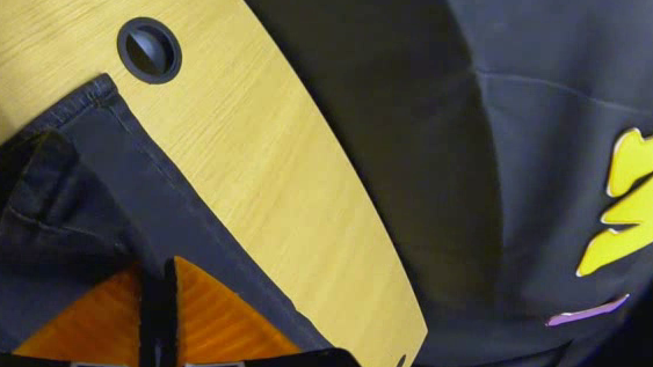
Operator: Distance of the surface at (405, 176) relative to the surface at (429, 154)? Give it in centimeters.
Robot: Roughly 5.6 cm in a straight line.
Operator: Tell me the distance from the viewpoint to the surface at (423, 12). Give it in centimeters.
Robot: Estimated at 27.5 cm.
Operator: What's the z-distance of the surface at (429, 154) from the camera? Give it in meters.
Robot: Looks like 0.412 m.
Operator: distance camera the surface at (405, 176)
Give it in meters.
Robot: 0.458 m from the camera.
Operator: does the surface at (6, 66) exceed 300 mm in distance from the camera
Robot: No.
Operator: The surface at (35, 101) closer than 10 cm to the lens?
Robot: No.
